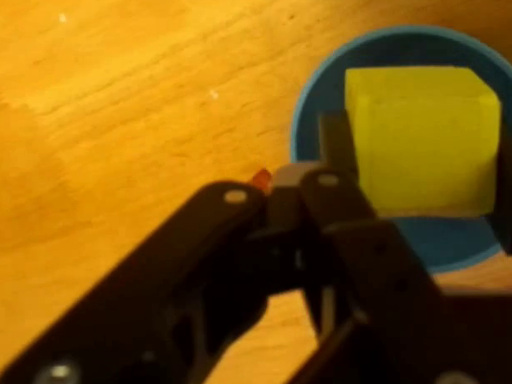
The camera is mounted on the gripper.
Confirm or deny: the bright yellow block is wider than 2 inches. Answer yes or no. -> No
